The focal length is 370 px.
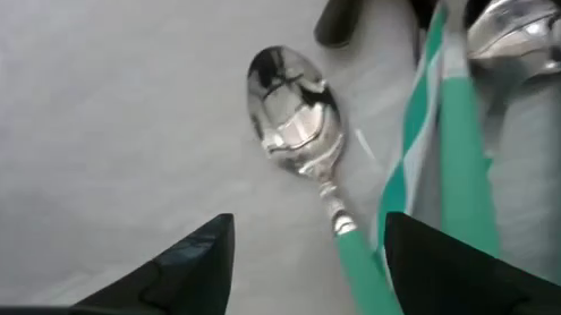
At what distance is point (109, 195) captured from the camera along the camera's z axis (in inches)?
7.90

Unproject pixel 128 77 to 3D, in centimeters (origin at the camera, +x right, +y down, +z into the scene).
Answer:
(-8.6, -4.5, 20.5)

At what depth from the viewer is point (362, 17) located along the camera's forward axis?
0.160 meters

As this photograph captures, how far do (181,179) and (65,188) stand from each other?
8.3 cm

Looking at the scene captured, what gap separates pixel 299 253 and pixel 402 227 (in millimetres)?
75

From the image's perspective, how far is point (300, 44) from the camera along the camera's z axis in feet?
0.560

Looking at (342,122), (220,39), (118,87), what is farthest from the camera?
(118,87)

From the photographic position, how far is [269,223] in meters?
0.166

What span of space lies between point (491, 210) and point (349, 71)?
78 millimetres

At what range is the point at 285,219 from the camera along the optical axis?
16.4 cm

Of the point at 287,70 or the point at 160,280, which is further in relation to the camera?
the point at 287,70

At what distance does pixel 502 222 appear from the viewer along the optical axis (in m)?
0.130

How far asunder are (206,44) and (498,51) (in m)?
0.130

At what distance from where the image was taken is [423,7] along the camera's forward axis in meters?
0.148

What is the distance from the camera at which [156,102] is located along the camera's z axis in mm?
196

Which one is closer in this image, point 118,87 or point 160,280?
point 160,280

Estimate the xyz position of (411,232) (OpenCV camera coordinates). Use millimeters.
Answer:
(31, 18, 88)

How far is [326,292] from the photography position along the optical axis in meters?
0.154

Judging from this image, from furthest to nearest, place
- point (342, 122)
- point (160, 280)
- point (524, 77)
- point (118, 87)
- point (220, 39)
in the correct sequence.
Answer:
point (118, 87)
point (220, 39)
point (342, 122)
point (524, 77)
point (160, 280)

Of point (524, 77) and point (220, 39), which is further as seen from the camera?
point (220, 39)

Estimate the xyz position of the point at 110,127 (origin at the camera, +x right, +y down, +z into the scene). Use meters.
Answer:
(-0.097, -0.017, 0.206)

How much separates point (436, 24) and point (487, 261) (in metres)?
0.098

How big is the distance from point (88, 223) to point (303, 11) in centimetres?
16.2
